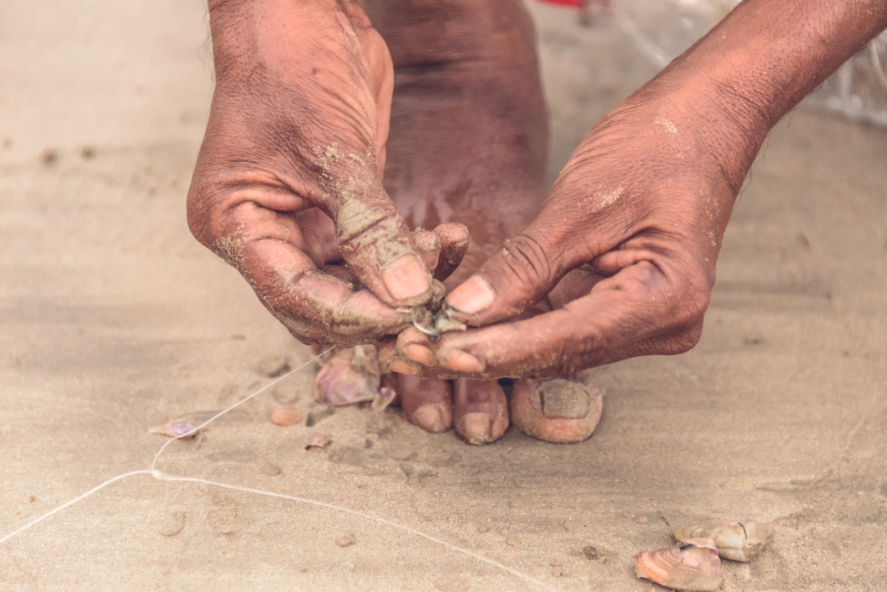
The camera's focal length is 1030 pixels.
(1) Longest side of the seashell at <732, 537> — how long?
Solution: ~3 centimetres
(2) At what distance from the camera does the seashell at <732, 537> appear?
Solution: ~31 centimetres
